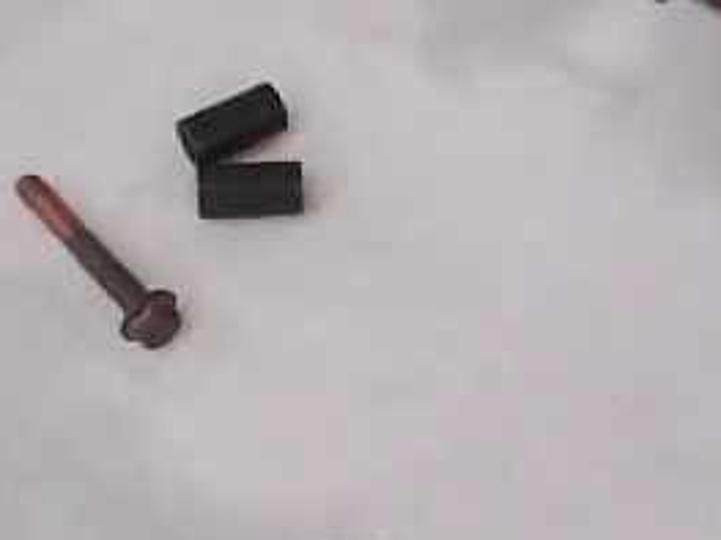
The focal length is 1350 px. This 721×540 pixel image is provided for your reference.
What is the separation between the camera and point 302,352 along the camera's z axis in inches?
16.78

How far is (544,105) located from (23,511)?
221 millimetres

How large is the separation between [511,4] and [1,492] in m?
0.246

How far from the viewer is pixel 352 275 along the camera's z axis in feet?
1.441

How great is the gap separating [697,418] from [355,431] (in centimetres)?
10.7

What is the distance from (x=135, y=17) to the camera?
48.2cm

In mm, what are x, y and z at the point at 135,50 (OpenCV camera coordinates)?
(-79, -77, 475)

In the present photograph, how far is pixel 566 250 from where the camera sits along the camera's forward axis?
0.447 m

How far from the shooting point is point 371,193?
453mm

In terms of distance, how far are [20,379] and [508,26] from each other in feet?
0.693

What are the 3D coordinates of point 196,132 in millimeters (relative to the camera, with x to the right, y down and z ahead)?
(-54, -45, 444)

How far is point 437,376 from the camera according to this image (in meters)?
0.424

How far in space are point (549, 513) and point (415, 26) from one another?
0.601 ft

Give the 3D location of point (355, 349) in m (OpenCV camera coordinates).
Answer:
(-0.002, 0.025, 0.427)

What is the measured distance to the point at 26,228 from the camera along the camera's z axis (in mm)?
442

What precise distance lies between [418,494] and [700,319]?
0.110 meters

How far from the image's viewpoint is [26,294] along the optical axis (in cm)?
43.1

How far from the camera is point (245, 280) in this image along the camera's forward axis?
43.7 centimetres
